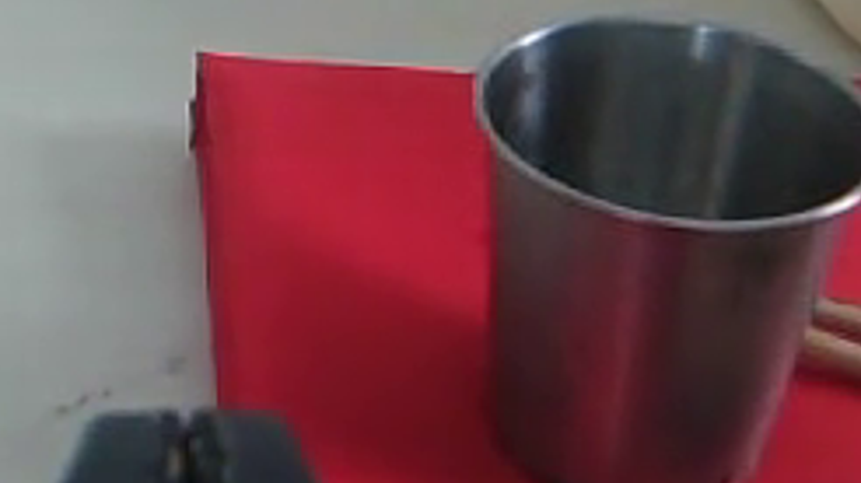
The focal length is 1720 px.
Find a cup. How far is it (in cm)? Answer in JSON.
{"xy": [684, 166], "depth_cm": 35.7}
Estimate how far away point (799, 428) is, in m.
0.36
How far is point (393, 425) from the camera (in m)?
0.36
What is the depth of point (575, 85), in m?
0.36
